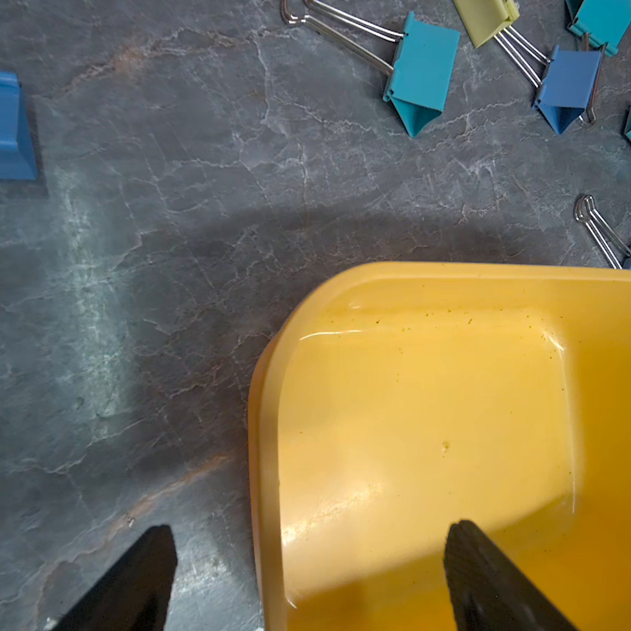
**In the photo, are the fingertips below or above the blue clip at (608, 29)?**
below

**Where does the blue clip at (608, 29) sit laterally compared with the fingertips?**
22.7 cm right

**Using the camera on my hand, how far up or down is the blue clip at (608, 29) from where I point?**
15.1 cm up

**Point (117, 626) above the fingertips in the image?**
no

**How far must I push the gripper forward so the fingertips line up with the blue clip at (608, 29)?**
28.8 cm

